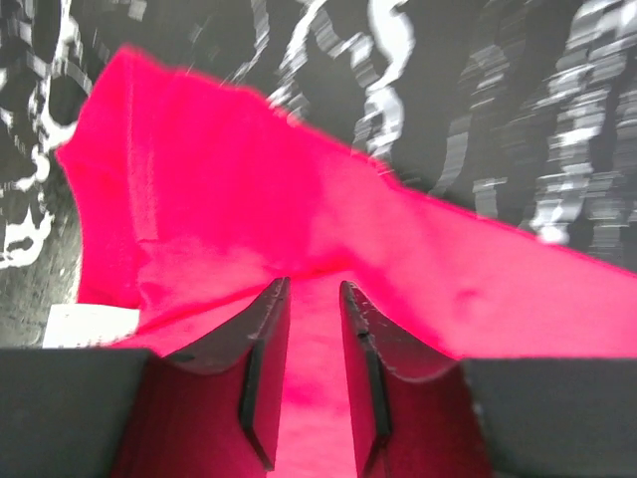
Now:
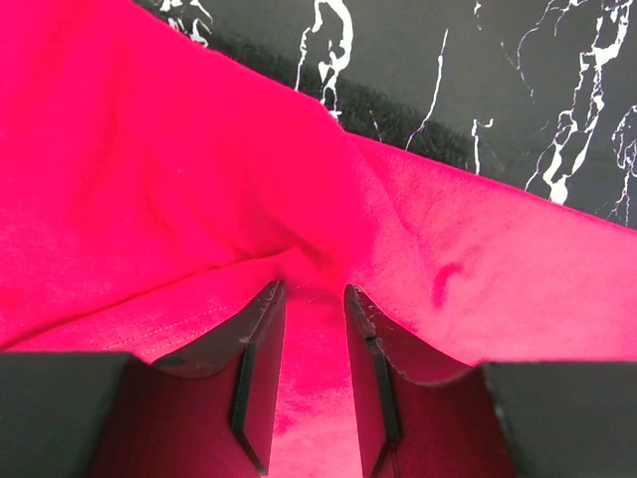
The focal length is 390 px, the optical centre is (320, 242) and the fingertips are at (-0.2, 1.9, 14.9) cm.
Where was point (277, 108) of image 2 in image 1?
[342, 164]
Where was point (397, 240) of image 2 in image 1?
[427, 265]
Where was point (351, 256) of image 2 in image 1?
[391, 276]
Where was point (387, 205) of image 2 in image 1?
[420, 238]
